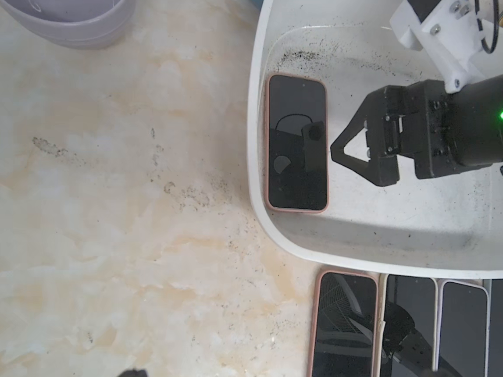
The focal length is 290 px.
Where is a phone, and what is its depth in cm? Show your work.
Pixel: (296, 96)
Opposite edges: (296, 76), (297, 211)
Size in pixels = √((297 - 296)² + (211 - 76)²) = 135 px
Actual size ≈ 14.4 cm
Depth = focal length · actual size / size in pixels = 290 · 14.4 / 135 = 30.9 cm
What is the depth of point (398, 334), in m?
0.337
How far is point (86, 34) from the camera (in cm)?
24.9
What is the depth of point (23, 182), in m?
0.266
